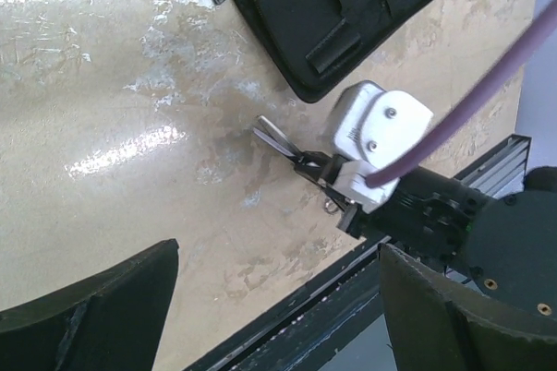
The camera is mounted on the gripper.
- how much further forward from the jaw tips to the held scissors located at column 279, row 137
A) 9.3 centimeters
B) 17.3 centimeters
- B
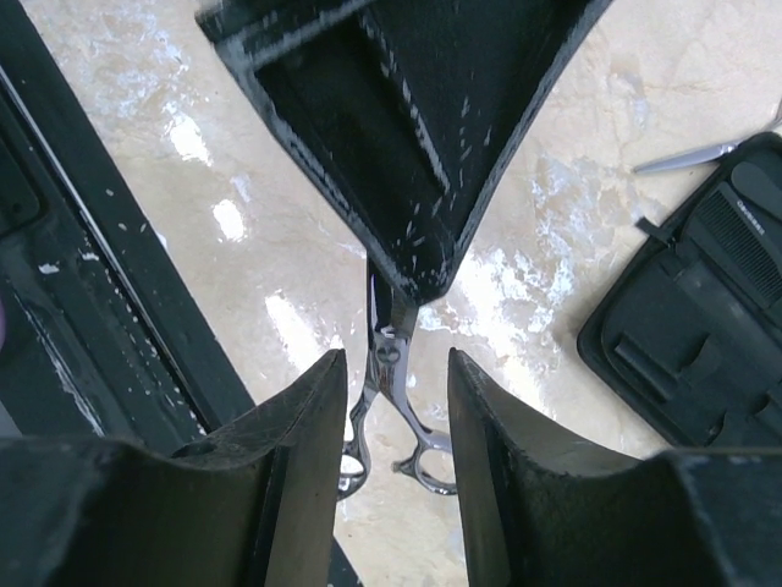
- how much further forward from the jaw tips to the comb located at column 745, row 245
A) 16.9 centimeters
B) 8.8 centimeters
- A
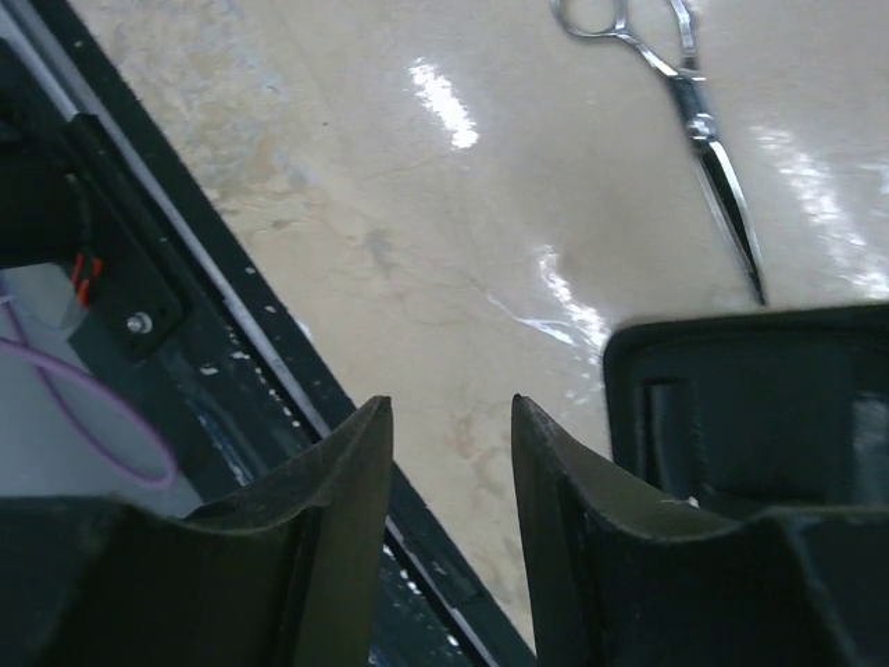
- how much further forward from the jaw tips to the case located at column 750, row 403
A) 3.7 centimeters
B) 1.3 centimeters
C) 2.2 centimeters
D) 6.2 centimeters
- A
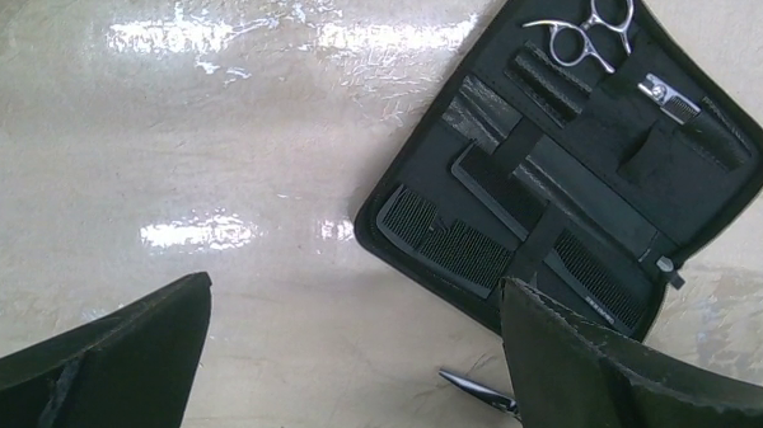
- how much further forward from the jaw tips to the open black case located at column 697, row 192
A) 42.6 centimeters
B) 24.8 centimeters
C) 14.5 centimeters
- C
